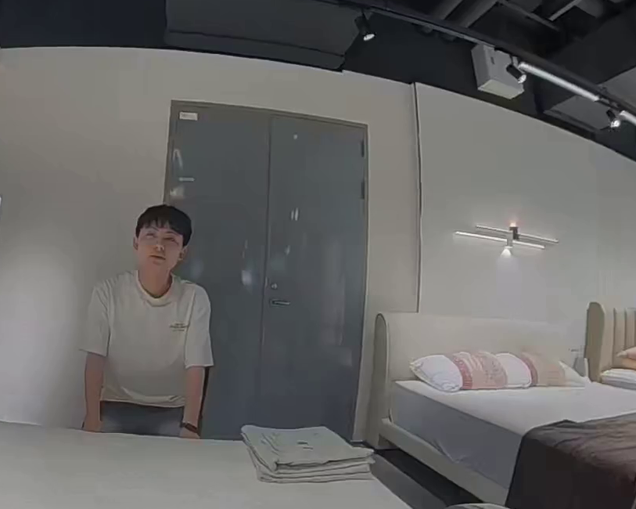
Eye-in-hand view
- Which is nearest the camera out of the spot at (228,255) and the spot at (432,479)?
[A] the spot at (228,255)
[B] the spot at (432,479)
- B
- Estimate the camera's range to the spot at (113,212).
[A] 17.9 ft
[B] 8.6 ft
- B
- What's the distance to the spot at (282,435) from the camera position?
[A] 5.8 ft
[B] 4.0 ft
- B
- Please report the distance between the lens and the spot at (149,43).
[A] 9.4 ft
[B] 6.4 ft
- A
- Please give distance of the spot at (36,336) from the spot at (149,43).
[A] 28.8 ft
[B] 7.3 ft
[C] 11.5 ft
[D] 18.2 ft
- B
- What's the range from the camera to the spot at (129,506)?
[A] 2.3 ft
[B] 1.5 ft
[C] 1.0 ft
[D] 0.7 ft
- A
